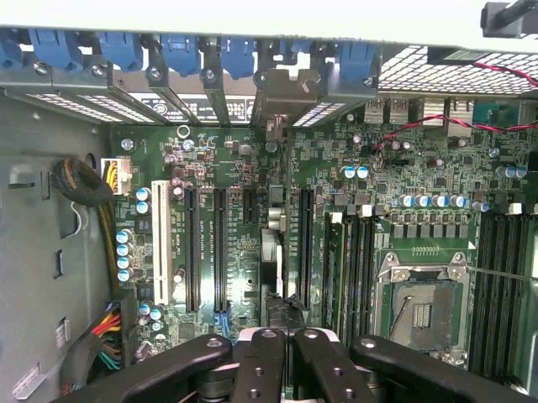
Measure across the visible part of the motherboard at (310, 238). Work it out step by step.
Real size ~ 31.5 cm
Edge pixels: (116, 226), (527, 253)
Apparent size = sqrt((527 - 116)**2 + (253 - 226)**2) = 412 px
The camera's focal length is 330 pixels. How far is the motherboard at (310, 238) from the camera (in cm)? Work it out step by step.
Distance from the camera = focal length * real size / apparent size = 330 * 31.5 / 412 = 25.2 cm
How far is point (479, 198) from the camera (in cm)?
25.3
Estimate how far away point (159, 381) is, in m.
0.082
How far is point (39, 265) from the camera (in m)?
0.160
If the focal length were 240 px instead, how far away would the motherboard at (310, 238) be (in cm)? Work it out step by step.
Distance from the camera = focal length * real size / apparent size = 240 * 31.5 / 412 = 18.3 cm
